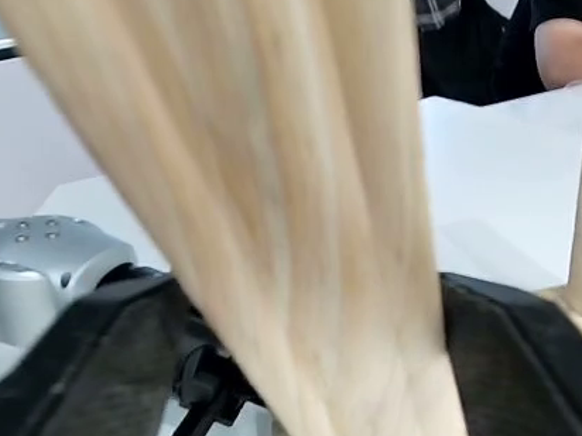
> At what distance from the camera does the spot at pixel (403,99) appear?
68 millimetres
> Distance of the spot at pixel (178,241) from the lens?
72 millimetres
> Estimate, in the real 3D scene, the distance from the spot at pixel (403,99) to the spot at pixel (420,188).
15 millimetres
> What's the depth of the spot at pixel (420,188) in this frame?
73 millimetres
